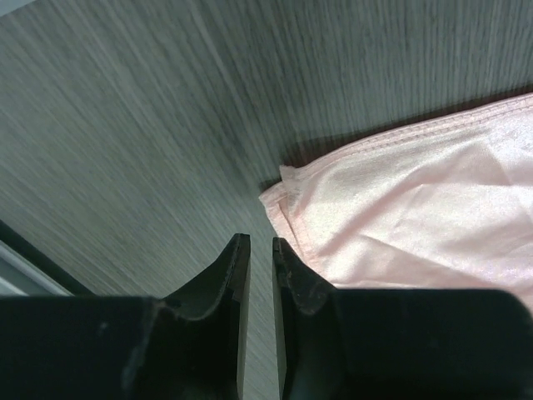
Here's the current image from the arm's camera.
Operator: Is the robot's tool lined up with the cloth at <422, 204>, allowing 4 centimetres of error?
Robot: No
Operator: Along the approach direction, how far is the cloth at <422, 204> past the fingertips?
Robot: Approximately 25 millimetres.
